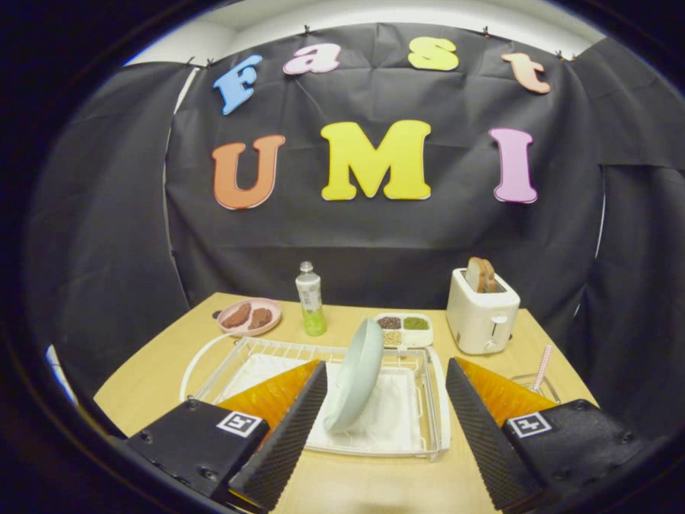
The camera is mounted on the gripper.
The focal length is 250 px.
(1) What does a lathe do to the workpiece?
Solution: Spins it against a cutting tool
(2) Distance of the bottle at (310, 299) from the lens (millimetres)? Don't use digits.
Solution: Six hundred seven millimetres.
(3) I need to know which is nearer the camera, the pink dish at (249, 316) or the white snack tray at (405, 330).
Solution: The white snack tray.
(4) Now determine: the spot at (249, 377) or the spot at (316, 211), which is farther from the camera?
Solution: The spot at (316, 211).
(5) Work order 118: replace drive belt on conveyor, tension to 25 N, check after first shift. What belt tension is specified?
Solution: The belt tension is specified as 25 N.
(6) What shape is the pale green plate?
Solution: Round
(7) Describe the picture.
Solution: A fisheye view shows two gripper fingers near a plate standing in a rack, with a bottle, a toaster and dishes of food on a table beneath large letters.
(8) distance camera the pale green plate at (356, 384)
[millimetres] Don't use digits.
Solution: Two hundred thirty-three millimetres.
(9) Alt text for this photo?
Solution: A gripper faces a wooden table with a dish rack, a toaster and food, in front of a black curtain with colorful letters.
